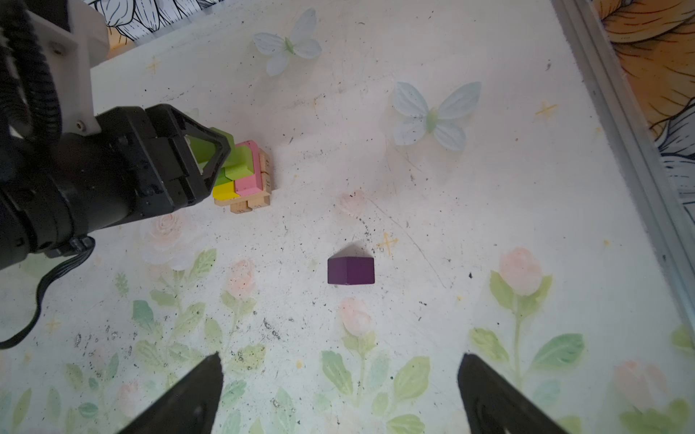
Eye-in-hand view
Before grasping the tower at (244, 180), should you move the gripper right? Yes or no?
No.
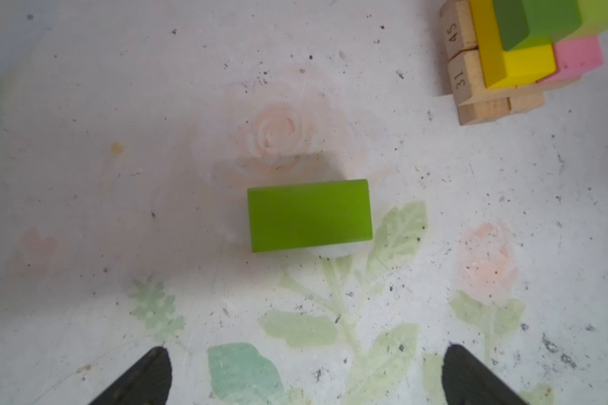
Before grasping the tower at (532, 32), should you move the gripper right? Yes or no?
Yes.
